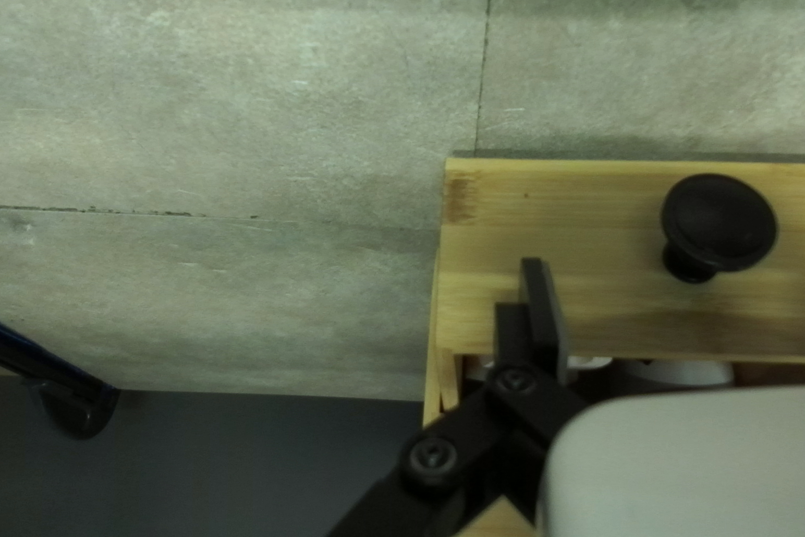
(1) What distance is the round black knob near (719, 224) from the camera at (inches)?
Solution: 6.4
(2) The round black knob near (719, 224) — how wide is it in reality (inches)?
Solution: 1.3
